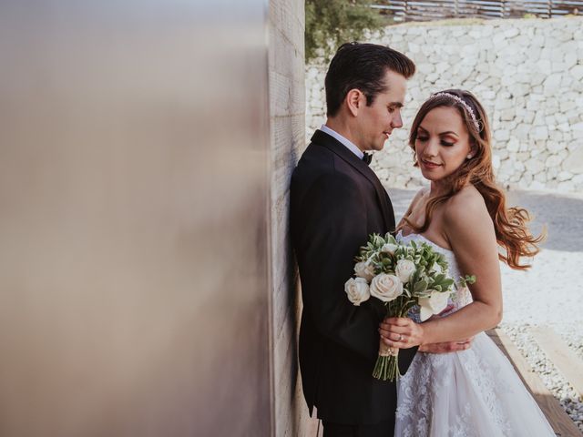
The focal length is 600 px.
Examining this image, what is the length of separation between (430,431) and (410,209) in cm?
100

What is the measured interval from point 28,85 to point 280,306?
4.74 ft

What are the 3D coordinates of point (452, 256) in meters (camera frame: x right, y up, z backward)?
(0.62, -0.15, -2.30)

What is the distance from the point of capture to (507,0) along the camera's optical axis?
20656 mm

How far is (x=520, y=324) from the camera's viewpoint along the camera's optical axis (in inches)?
235

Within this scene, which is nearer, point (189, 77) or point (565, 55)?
point (189, 77)

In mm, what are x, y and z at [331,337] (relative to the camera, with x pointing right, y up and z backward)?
(122, -367, -1847)

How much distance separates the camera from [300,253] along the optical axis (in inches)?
74.2

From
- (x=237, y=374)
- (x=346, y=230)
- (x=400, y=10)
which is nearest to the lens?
(x=237, y=374)

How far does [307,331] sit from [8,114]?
2.02 meters

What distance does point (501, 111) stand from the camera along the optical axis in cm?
1602

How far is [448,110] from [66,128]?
7.36ft

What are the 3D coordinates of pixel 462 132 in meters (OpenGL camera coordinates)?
(0.69, 0.35, -2.40)

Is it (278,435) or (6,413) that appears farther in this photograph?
(278,435)

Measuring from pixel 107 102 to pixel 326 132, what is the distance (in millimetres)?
1884

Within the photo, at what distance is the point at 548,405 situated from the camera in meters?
4.07

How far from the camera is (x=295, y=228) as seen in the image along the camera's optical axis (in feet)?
6.29

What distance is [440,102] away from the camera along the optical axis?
243cm

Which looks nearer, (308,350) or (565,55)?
(308,350)

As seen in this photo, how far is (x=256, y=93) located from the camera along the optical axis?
958 millimetres

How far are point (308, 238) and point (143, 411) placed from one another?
1.42 metres

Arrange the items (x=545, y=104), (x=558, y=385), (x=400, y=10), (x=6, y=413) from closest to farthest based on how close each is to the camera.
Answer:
(x=6, y=413), (x=558, y=385), (x=545, y=104), (x=400, y=10)

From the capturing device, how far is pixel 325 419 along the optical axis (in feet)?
6.82
